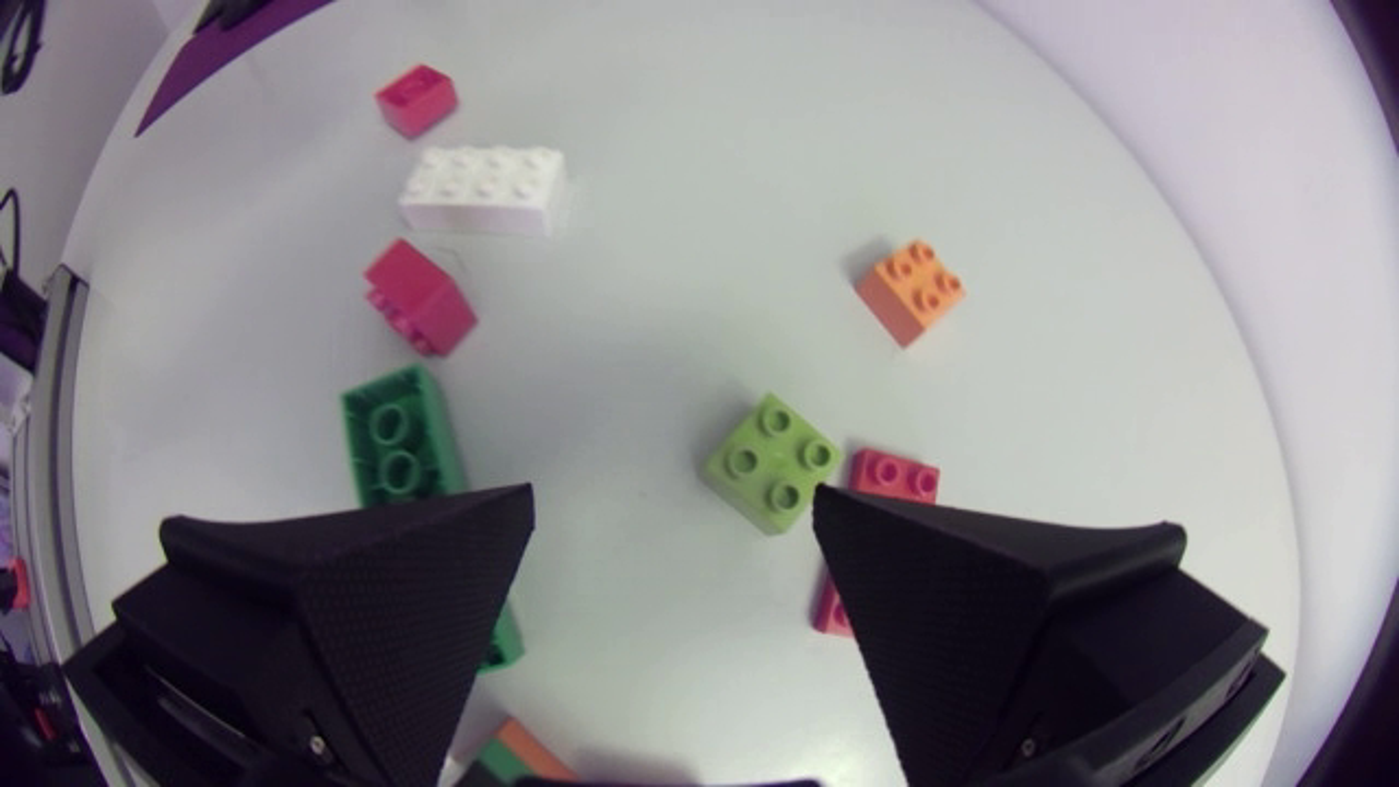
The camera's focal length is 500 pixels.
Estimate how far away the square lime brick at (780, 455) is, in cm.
15.1
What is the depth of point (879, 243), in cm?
20.3
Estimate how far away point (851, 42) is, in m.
0.273
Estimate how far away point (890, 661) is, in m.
0.073
